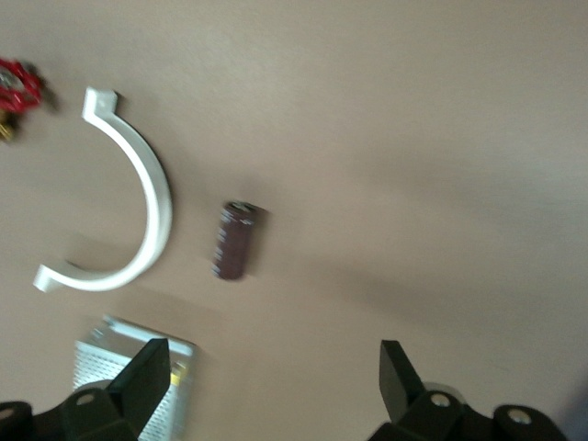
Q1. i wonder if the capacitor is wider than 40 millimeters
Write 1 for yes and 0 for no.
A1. 0

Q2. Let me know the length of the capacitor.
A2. 66 millimeters

